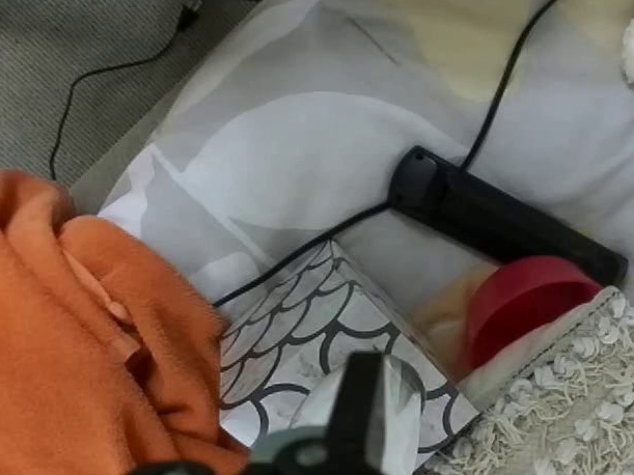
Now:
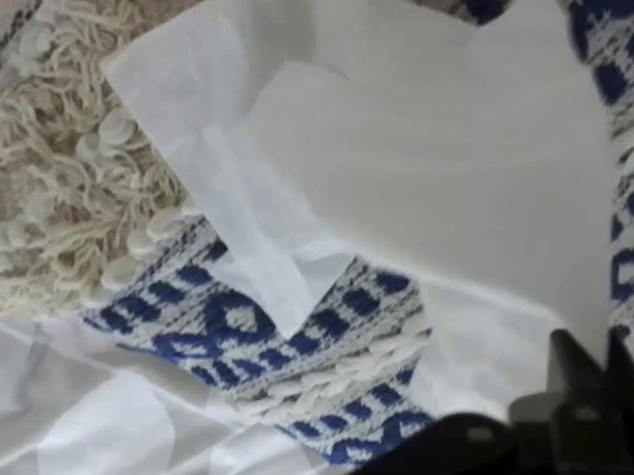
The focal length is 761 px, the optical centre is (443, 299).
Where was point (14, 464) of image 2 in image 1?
out of view
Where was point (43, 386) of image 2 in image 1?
out of view
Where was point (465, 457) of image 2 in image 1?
on the gripper
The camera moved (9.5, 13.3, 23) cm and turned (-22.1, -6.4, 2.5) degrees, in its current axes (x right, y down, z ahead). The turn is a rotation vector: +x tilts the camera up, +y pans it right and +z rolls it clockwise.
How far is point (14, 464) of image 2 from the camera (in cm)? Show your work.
Match in image 1: out of view, so can't triangulate
Estimated depth ≈ 55.3 cm
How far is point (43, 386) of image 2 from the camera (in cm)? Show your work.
Match in image 1: out of view, so can't triangulate
Estimated depth ≈ 52.6 cm
